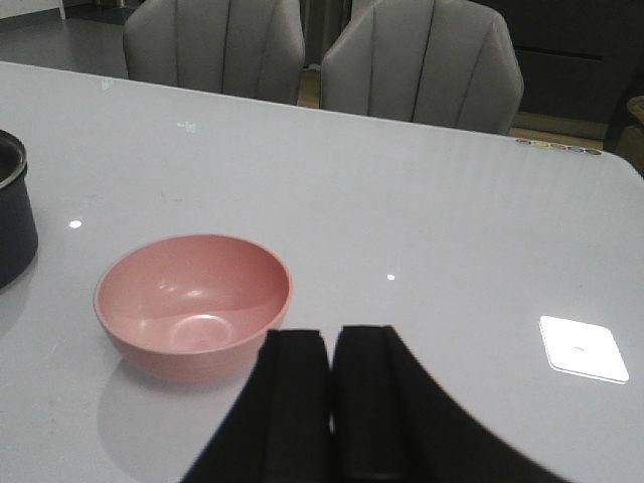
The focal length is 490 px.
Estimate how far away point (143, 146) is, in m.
0.69
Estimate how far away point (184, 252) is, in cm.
40.1
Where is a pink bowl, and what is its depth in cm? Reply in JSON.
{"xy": [188, 304], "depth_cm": 40.1}
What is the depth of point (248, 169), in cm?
65.6
